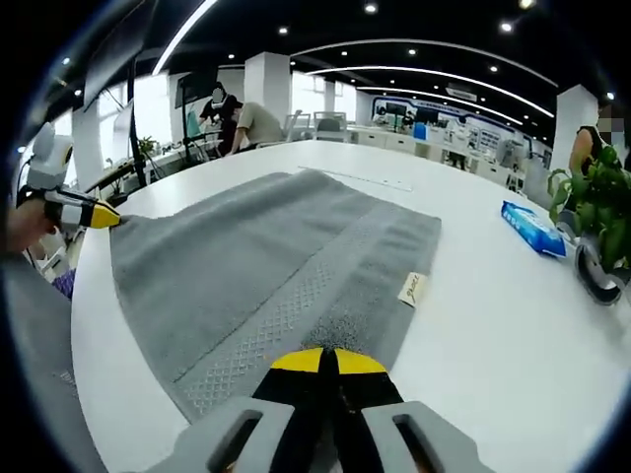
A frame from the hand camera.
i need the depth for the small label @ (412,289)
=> 166 mm
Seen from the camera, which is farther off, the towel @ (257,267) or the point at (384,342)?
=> The towel @ (257,267)
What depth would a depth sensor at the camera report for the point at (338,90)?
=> 4345 mm
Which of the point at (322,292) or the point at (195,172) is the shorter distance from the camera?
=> The point at (322,292)
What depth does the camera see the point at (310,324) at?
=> 134 mm
